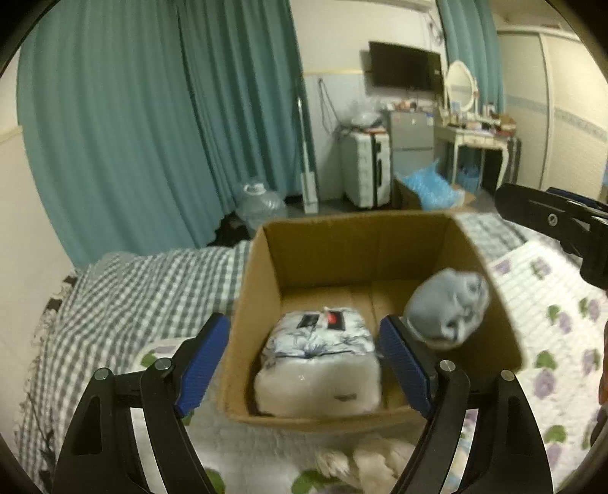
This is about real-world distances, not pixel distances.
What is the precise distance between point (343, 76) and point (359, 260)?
1.918 metres

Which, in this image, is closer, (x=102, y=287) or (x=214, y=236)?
(x=102, y=287)

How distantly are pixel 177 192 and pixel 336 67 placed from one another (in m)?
1.562

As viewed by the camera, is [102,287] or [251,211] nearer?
[102,287]

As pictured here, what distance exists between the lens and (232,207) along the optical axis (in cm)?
208.5

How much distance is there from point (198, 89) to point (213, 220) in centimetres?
112.6

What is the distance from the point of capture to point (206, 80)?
1.400m

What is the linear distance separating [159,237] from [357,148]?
1.354 meters

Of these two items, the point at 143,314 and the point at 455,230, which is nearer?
the point at 455,230

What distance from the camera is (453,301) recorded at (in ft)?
0.487

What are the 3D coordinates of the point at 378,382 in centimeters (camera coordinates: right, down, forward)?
(5.0, 8.3, 13.1)

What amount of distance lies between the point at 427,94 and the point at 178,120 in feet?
6.808

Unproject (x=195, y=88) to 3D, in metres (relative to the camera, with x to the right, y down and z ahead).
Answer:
(-0.846, -1.331, 1.378)

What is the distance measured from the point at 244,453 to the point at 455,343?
0.222 metres

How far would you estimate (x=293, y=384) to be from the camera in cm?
12.9

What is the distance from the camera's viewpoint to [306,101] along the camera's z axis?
1615 mm

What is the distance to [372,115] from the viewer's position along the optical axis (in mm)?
1424

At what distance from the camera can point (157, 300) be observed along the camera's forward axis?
32.0 cm

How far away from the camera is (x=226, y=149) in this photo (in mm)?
1793

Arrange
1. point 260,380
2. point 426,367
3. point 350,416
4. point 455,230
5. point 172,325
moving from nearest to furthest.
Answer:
point 426,367 < point 350,416 < point 260,380 < point 455,230 < point 172,325

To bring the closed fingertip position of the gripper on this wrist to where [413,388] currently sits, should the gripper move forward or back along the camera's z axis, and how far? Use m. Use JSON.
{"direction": "back", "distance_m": 0.062}

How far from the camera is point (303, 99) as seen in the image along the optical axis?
63.72 inches

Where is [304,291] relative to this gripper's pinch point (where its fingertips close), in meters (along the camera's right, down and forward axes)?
(0.004, 0.012, 0.174)

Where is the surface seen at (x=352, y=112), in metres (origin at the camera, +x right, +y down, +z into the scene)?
(0.422, -1.192, 1.659)

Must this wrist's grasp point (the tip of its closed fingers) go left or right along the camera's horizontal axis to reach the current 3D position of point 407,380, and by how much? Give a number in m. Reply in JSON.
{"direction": "right", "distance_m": 0.041}

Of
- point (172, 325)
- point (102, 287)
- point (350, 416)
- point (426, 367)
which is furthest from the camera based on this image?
point (102, 287)

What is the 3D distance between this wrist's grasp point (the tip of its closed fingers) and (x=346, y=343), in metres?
0.039
